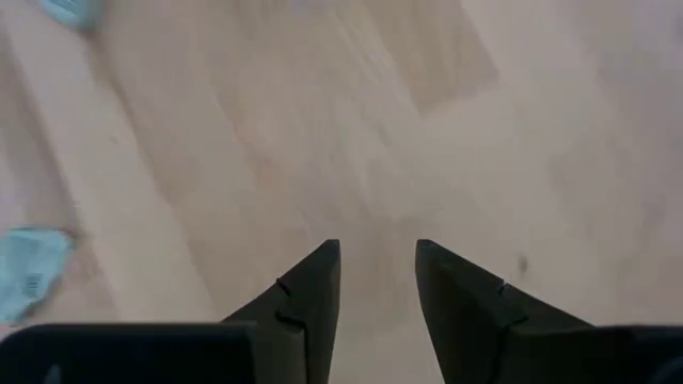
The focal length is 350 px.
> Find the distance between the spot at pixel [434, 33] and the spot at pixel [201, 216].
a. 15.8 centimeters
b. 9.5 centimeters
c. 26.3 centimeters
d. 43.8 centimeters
a. 15.8 centimeters
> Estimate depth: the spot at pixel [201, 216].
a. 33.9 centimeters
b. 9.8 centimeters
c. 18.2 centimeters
c. 18.2 centimeters
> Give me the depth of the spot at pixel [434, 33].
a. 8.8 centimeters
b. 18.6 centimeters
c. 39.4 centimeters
b. 18.6 centimeters
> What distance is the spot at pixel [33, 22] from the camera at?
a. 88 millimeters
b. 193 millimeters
b. 193 millimeters
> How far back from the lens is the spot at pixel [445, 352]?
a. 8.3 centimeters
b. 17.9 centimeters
a. 8.3 centimeters
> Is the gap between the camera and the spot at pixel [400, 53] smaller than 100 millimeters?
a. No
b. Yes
a. No
